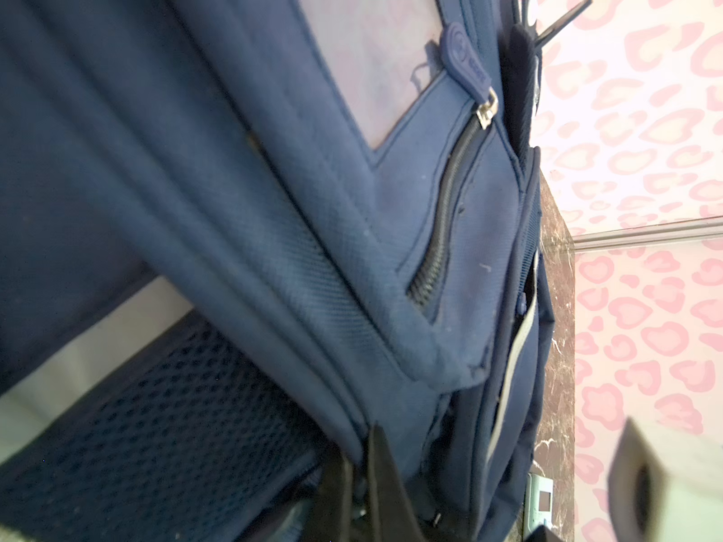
Q1. What depth would a depth sensor at the camera report for the surface at (598, 200)? Tell me briefly.
A1. Close to 0.697 meters.

Q2. At what distance from the camera does the surface at (549, 209) appear? Answer in a sentence.
A2. It's about 0.628 meters away.

Q3. quick q: the surface at (589, 493) under 1 meter from the cam?
A3. Yep.

Q4. Work out how far the surface at (603, 246) is from the camera's viewpoint. Answer in a sentence.
A4. The surface at (603, 246) sits about 0.793 meters away.

Q5. How far apart, point to point, are the surface at (589, 493) and the surface at (585, 87)? Answer in a sentence.
A5. I'd say 0.749 meters.

Q6. How far does the surface at (391, 483) sit from the surface at (598, 200)? Answer in a sentence.
A6. It comes to 0.846 meters.

Q7. How far back is the surface at (585, 87) relative to the surface at (391, 483), as seen by the camera? Tell me briefly.
A7. 0.423 meters, approximately.

Q8. What's the z-distance of the surface at (631, 450) from the camera? Tell me briefly.
A8. About 0.089 meters.

